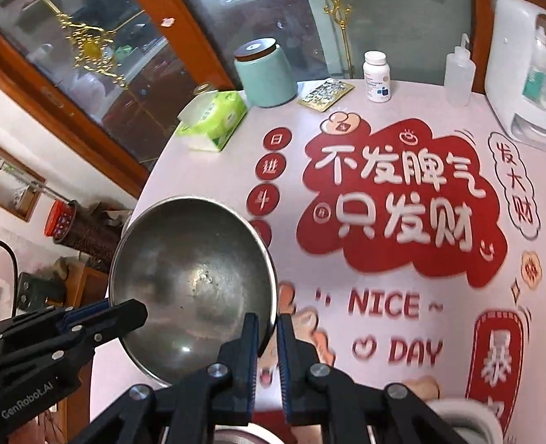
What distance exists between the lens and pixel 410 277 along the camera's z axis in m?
0.285

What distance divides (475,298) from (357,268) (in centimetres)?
17.4

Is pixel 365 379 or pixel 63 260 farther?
pixel 63 260

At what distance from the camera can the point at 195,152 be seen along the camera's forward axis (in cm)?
52.7

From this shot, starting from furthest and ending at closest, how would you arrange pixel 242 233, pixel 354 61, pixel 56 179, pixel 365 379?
pixel 56 179, pixel 354 61, pixel 365 379, pixel 242 233

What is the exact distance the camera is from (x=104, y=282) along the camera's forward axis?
3.916 feet

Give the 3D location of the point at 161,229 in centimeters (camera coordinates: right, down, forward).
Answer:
(-6.9, 0.3, 14.7)

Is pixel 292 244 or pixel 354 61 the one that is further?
pixel 354 61

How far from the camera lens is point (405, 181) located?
1.140 feet

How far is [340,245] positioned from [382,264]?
0.205 feet

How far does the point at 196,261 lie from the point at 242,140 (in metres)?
0.395

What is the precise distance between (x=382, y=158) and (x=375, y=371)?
315 mm

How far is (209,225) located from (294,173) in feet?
0.958

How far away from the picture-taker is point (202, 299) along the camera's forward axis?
0.148 meters

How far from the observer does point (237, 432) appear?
0.691ft

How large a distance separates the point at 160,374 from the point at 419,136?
18.87 inches

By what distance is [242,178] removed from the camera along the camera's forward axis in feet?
1.456

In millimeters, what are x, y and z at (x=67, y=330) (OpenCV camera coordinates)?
(-115, 56, 97)

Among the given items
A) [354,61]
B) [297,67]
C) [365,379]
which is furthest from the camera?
[297,67]

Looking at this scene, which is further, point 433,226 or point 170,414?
point 433,226

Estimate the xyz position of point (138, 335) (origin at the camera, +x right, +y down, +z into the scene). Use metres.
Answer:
(-0.086, 0.070, 0.132)

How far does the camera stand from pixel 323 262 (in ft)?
1.085

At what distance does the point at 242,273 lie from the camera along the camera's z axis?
0.443ft
